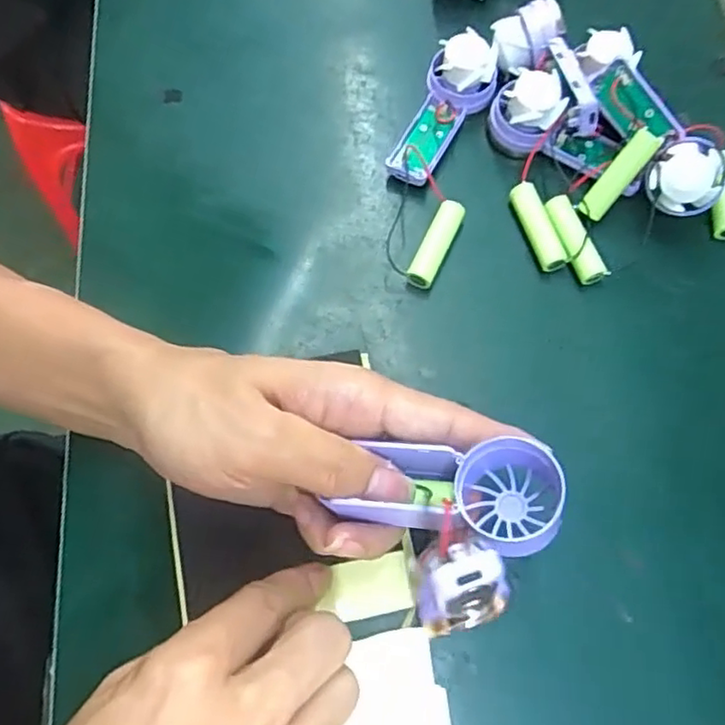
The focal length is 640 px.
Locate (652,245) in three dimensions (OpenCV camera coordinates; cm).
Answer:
(16.0, -6.4, 35.4)

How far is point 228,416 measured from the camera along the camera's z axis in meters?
0.233

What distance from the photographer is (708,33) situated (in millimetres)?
406

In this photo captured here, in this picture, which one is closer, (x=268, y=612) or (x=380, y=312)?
(x=268, y=612)

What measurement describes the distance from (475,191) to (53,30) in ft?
1.496

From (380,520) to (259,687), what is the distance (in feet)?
0.252

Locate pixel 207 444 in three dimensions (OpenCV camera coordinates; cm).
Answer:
(-5.6, 2.9, 23.1)

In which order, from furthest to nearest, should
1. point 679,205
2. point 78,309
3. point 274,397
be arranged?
point 679,205 → point 78,309 → point 274,397

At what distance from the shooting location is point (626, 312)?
351 millimetres

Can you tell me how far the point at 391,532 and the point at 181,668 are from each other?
3.74 inches

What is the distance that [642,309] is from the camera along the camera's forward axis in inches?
13.87

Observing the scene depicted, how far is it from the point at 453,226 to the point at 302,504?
17.8 centimetres

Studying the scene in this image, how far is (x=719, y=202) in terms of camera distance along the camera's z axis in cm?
34.2

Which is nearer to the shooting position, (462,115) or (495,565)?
(495,565)

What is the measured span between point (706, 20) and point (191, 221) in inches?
13.65

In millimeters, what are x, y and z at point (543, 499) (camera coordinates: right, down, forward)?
(73, 56, 261)

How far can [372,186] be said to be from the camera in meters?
0.373

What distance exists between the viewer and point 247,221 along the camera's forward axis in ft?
1.200

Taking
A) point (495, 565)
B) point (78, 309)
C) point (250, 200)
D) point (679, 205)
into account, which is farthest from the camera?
point (250, 200)

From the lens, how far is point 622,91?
345 millimetres

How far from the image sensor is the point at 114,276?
1.148 ft

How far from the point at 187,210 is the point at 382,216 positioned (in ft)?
0.371

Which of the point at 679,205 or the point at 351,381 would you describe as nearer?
the point at 351,381
